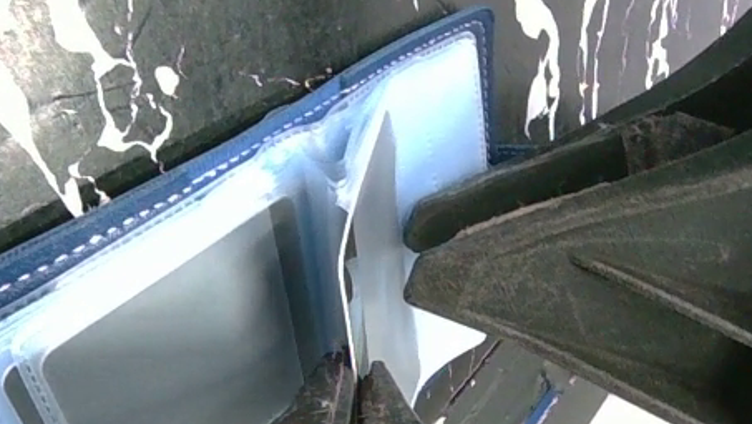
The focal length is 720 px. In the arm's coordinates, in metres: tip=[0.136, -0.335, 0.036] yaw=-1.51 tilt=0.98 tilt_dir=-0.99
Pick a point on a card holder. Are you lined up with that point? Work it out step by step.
Card holder: at (185, 283)
Where the gripper would land if lowered straight down: (282, 340)
Gap right in the image ≈ -0.026 m
Gap up in the image ≈ 0.024 m
Image right, in the arm's axes = (cos(yaw), sin(yaw)) = (cos(-1.51), sin(-1.51)) = (0.061, -0.998)
Image up, in the arm's axes = (-sin(yaw), cos(yaw)) = (0.998, 0.061)
Move = gap right × image right + gap up × image up = -0.026 × (0.061, -0.998) + 0.024 × (0.998, 0.061) = (0.022, 0.027) m
Target = tip + move = (0.136, -0.335) + (0.022, 0.027) = (0.158, -0.308) m
Length of the move = √(0.022² + 0.027²) = 0.035 m
Lined up (within 0.02 m)? 0.035 ≥ 0.02, so no
